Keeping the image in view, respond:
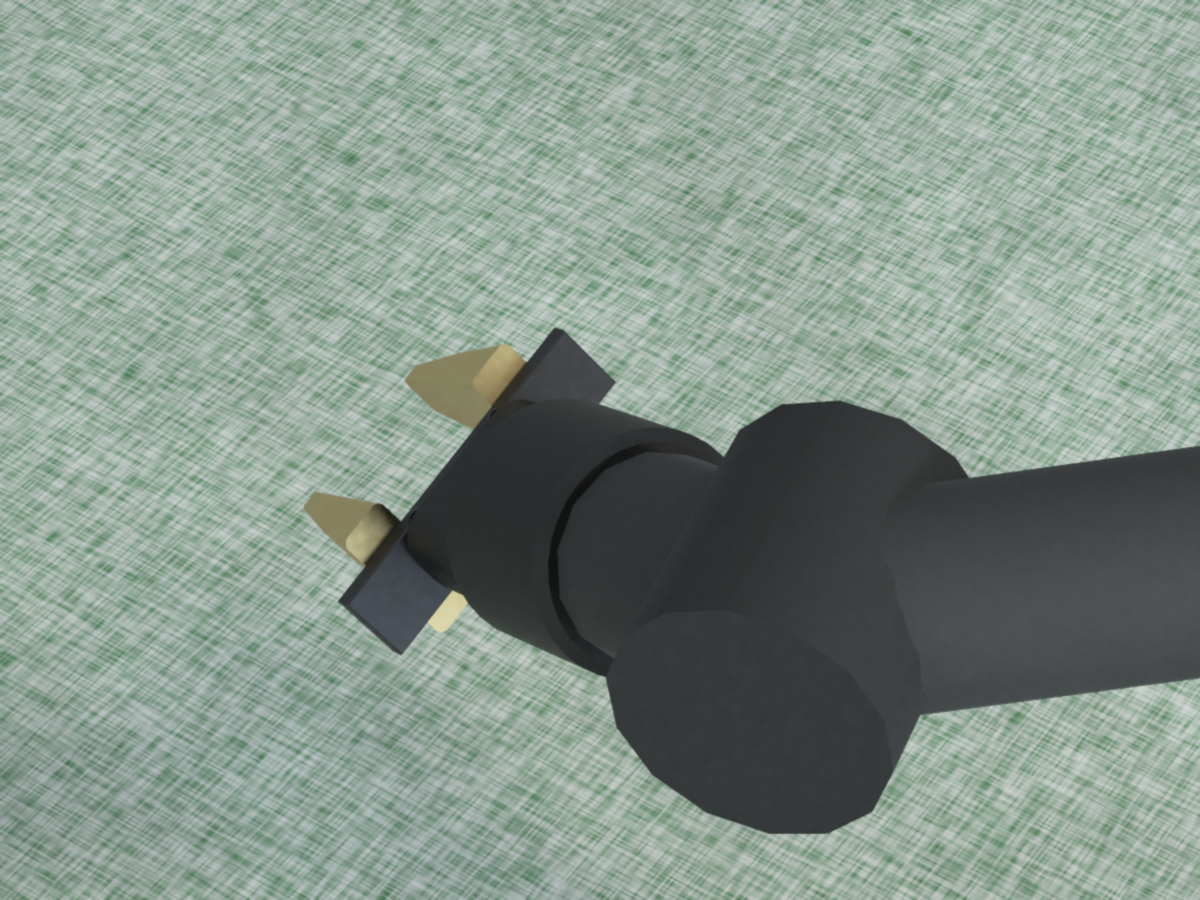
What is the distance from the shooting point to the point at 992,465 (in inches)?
63.98

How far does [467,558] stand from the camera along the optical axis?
0.986 m

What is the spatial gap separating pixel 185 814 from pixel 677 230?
39.1 centimetres

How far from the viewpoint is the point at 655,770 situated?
0.907 meters

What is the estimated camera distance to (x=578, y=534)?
3.118 feet

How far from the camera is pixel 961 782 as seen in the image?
149.8cm

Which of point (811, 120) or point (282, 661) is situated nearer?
point (282, 661)

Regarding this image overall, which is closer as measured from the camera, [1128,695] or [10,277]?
[1128,695]

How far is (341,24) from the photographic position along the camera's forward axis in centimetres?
182.3

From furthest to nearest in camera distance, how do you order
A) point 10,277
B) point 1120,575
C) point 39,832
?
point 10,277
point 39,832
point 1120,575

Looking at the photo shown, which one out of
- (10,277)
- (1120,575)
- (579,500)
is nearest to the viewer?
(1120,575)

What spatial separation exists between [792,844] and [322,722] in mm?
186

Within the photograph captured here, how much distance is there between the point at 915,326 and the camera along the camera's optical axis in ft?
5.531

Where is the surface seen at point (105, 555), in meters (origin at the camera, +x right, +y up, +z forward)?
(-0.196, -0.042, 1.569)

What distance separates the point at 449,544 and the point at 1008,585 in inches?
6.82

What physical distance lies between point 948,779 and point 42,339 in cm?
43.4

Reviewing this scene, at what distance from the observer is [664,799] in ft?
4.875

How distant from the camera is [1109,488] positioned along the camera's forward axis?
0.884m

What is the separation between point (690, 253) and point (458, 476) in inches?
28.78

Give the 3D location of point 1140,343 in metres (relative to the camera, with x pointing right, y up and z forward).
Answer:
(0.229, 0.045, 1.683)

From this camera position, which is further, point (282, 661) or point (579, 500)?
point (282, 661)

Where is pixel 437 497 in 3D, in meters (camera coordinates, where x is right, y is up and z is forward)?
(-0.042, -0.012, 1.028)

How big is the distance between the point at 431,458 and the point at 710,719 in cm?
73.6
